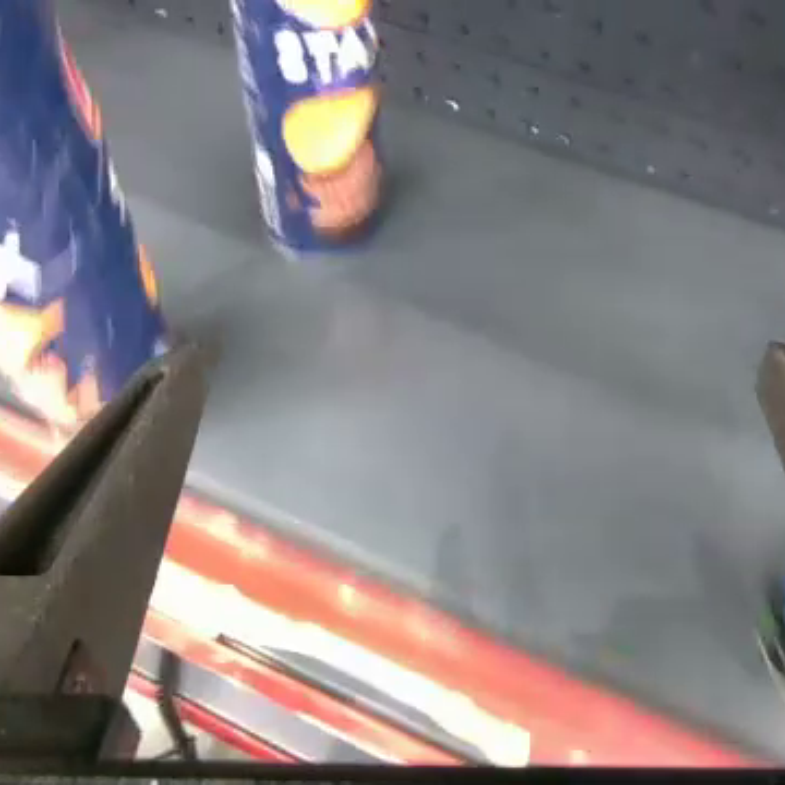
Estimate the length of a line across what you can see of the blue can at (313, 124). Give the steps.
Physical span ≈ 5.6 cm
Opposite edges: (252, 127), (376, 122)
Span in the image = sqrt((376 - 252)^2 + (127 - 122)^2) = 124 px
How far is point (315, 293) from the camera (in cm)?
37.5
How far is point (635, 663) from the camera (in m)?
0.28
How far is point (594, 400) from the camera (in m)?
0.35
